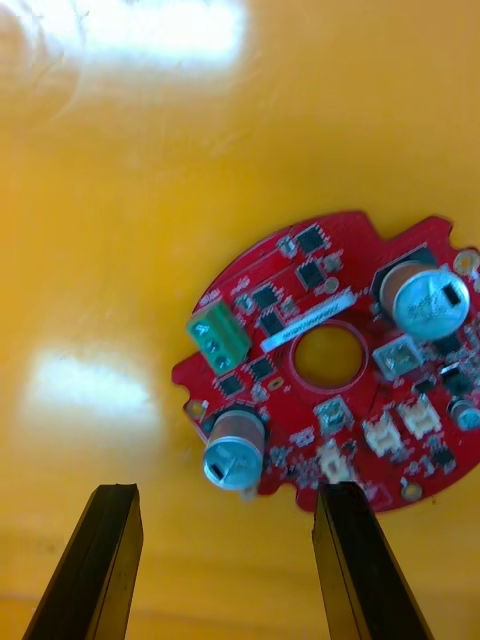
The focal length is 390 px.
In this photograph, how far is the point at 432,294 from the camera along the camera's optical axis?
0.284ft

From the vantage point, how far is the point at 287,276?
0.106m

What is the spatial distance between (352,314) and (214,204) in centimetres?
4.8

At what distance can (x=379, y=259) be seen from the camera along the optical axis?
103 mm

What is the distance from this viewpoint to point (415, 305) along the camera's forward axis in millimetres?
88

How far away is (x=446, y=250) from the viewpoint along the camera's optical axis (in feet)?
0.330

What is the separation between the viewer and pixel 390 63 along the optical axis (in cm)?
8.8

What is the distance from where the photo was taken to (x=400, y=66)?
88mm

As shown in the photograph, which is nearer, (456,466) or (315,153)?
(315,153)

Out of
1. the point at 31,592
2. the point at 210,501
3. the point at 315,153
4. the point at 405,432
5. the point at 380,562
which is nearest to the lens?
the point at 380,562

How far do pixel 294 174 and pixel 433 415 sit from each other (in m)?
0.080

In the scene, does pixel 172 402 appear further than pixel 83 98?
Yes

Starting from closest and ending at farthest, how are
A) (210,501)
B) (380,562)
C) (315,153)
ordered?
(380,562)
(315,153)
(210,501)

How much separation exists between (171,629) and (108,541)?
12.8 cm

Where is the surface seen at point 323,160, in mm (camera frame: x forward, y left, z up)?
(96, -23, 37)

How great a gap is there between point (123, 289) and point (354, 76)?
3.11 inches

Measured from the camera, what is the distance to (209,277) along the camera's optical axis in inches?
4.30

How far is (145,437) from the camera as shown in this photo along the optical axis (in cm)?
13.2

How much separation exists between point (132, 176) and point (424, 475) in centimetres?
12.3

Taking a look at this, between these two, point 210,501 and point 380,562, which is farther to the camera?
point 210,501

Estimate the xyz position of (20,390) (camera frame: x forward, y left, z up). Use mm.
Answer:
(127, 68, -26)

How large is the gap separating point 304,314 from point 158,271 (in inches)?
1.66

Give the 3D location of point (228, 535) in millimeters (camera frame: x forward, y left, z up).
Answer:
(149, 1, -86)
